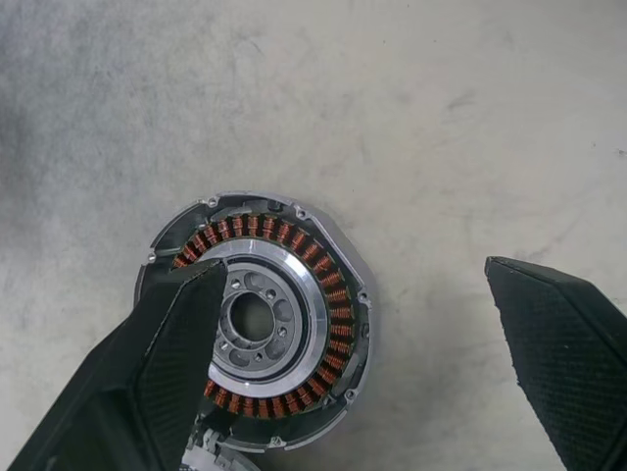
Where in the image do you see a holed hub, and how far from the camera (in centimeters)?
(257, 318), 14.5 centimeters

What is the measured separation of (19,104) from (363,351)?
0.643 feet

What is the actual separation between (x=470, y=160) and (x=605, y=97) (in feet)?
0.140

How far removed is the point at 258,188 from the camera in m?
0.152

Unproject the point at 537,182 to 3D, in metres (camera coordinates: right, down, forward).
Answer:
(0.071, -0.017, 0.122)

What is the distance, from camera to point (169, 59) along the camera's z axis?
0.160m

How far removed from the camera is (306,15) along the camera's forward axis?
143mm

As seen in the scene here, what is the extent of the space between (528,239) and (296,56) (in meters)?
0.104

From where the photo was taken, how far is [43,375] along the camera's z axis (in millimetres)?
190

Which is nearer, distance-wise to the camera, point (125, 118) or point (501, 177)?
point (501, 177)

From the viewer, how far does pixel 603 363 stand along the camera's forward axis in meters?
0.061

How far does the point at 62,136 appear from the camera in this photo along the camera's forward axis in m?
0.177

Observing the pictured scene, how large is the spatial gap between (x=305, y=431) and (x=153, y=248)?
85 millimetres

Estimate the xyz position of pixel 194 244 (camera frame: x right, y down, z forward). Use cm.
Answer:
(-4.4, 0.3, 14.4)

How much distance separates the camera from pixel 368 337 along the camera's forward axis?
13.0 centimetres

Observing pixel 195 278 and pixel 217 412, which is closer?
pixel 195 278

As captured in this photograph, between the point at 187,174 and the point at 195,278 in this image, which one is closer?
the point at 195,278

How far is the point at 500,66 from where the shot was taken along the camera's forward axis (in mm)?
124
